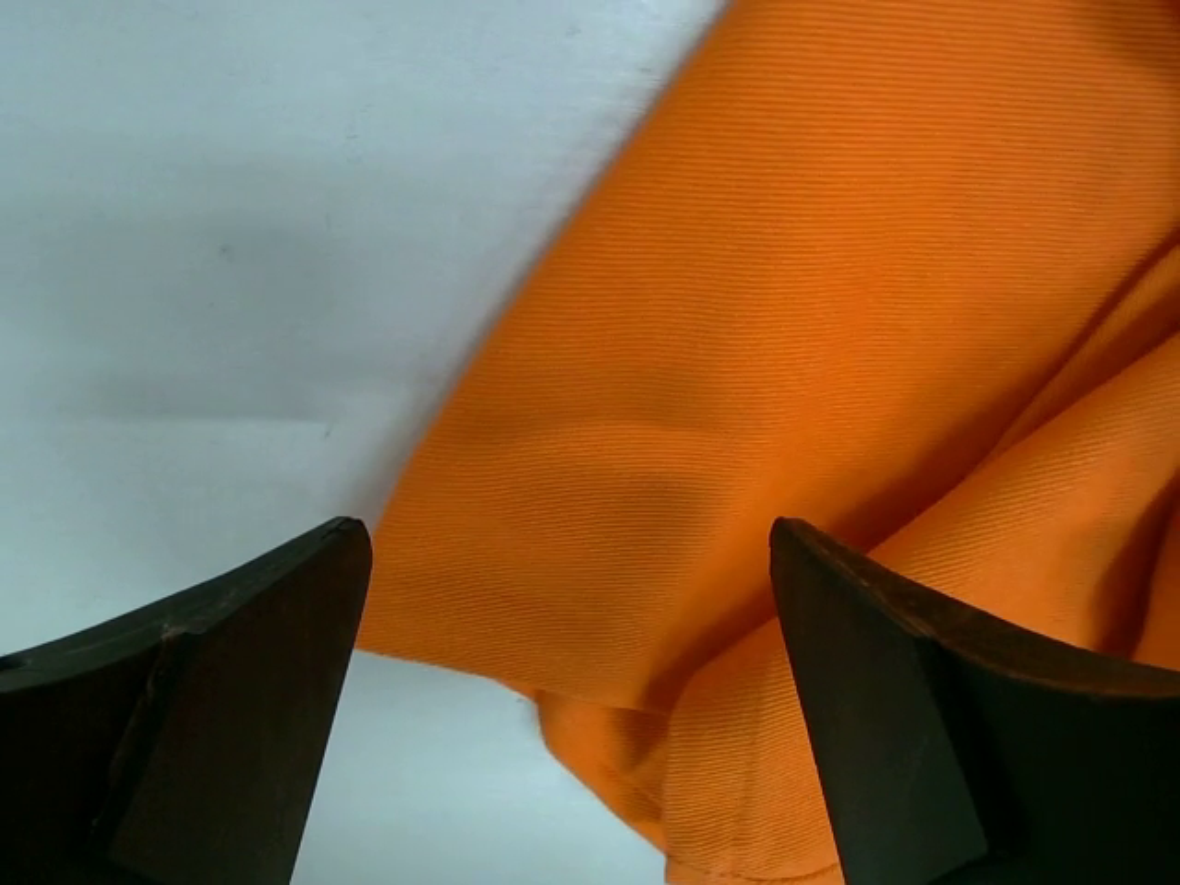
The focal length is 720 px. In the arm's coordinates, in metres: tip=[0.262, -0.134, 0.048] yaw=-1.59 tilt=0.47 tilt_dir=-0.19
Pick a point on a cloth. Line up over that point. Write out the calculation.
Cloth: at (861, 299)
Spot straight below the gripper: (561, 476)
Offset right in the image ≈ 0.068 m
Offset up in the image ≈ 0.041 m
Image right, in the arm's axes = (cos(yaw), sin(yaw)) = (cos(-1.59), sin(-1.59)) = (-0.019, -1.000)
Image up, in the arm's axes = (-sin(yaw), cos(yaw)) = (1.000, -0.019)
Move = offset right × image right + offset up × image up = 0.068 × (-0.019, -1.000) + 0.041 × (1.000, -0.019) = (0.040, -0.069) m
Goal = tip + move = (0.262, -0.134) + (0.040, -0.069) = (0.302, -0.203) m
Distance to move = √(0.040² + (-0.069)²) = 0.080 m
Lined up before the move (within 0.02 m)? 0.080 ≥ 0.02, so no
